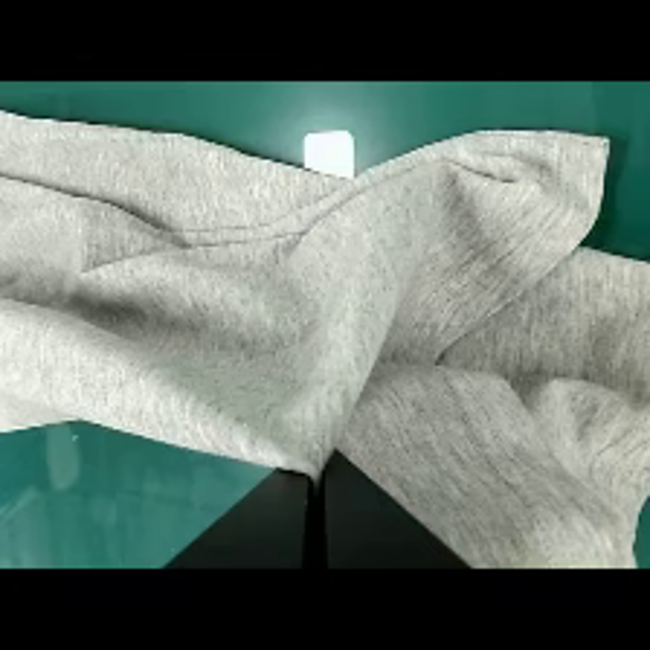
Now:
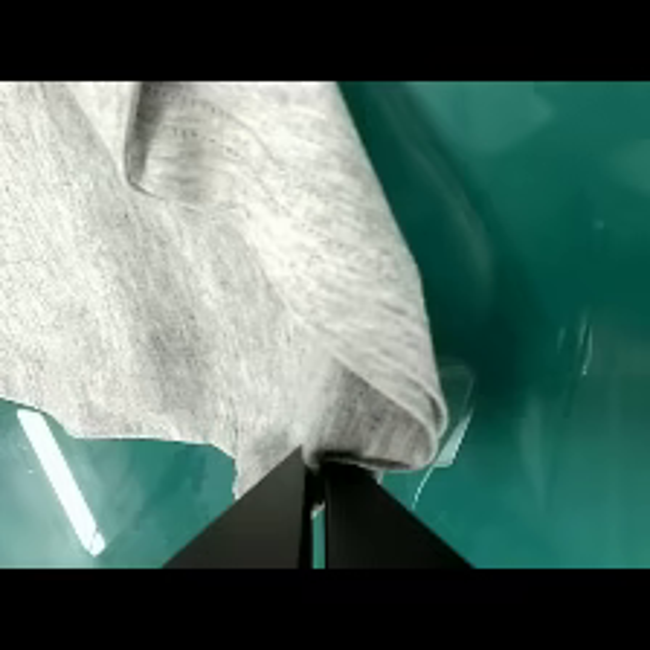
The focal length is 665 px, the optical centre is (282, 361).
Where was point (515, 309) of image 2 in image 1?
out of view
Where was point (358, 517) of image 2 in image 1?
on the gripper
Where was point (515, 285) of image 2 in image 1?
out of view
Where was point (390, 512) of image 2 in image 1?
on the gripper
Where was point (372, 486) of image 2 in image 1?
on the gripper
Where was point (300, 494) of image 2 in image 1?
on the gripper
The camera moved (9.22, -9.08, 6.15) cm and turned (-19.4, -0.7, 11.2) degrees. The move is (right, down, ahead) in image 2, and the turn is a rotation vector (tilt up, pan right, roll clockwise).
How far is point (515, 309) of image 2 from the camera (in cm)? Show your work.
Match in image 1: out of view, so can't triangulate
Depth by eye: about 15.9 cm
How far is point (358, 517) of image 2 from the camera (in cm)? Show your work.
Match in image 1: it moves with the camera, so can't triangulate
Depth by eye: about 12.2 cm
